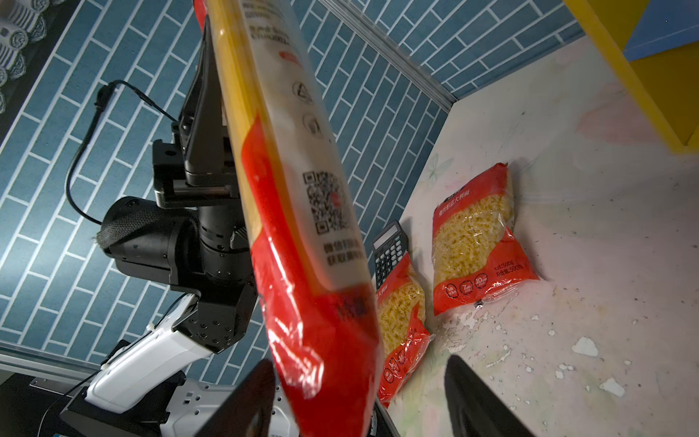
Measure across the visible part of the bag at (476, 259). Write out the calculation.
Real span ≈ 18.0 cm
Opposite edges: (457, 191), (488, 301)
Span in the image = √((488 - 457)² + (301 - 191)²) = 114 px
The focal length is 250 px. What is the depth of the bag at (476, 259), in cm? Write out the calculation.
Distance from the camera = focal length · real span / span in the image = 250 · 18.0 / 114 = 39.5 cm
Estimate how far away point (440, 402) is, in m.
0.36
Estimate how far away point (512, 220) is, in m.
0.37
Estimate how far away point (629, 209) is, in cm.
26.9
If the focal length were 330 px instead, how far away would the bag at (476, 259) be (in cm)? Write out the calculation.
Distance from the camera = focal length · real span / span in the image = 330 · 18.0 / 114 = 52.1 cm
